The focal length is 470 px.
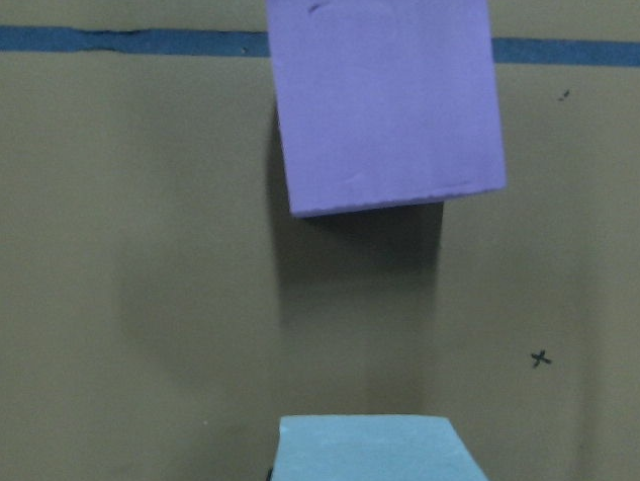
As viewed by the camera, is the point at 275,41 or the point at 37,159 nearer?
the point at 275,41

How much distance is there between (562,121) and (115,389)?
0.21 m

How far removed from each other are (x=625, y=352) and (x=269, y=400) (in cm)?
14.7

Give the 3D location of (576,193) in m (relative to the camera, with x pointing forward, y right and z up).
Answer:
(0.188, 0.104, 0.019)

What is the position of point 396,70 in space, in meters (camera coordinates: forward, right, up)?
(0.125, 0.020, 0.045)

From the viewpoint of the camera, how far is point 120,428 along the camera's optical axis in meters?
0.19

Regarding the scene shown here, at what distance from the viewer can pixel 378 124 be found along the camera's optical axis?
125mm

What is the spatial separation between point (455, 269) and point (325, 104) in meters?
0.10

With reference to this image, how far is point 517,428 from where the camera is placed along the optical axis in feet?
0.62

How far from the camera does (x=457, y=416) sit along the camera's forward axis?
190 mm

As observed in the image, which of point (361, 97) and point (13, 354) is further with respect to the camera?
point (13, 354)

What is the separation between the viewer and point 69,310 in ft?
0.60

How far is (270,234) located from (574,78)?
13.7 cm

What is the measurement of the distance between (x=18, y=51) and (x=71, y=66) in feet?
0.07

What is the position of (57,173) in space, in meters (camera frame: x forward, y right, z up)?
(0.182, -0.102, 0.026)

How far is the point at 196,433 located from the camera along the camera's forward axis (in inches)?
7.35

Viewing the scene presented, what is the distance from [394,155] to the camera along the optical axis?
12.5 cm

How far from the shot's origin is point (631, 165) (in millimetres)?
188

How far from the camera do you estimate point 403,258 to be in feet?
0.61

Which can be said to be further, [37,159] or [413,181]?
[37,159]

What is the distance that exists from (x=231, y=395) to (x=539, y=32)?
18.9cm
